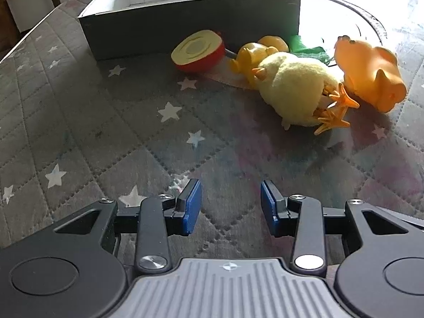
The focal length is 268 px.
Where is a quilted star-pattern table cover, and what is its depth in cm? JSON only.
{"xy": [60, 127], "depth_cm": 24.9}
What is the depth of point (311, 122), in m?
0.20
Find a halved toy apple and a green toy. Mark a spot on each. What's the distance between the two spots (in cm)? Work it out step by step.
Halved toy apple: at (198, 52), depth ≈ 27.0 cm
Green toy: at (307, 48), depth ≈ 26.3 cm
Difference in the image plane ≈ 11.3 cm
Depth difference = 27.0 - 26.3 = 0.7 cm
Distance = √(difference in the image plane² + depth difference²) = √(11.3² + 0.7²) = 11.3 cm
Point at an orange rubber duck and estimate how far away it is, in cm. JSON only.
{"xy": [370, 73], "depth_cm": 21.2}
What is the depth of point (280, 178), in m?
0.19
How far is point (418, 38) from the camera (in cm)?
32.6
